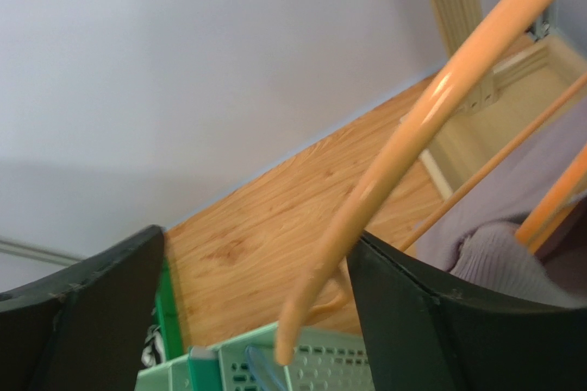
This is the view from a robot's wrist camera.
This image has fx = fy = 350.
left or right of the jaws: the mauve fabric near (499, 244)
right
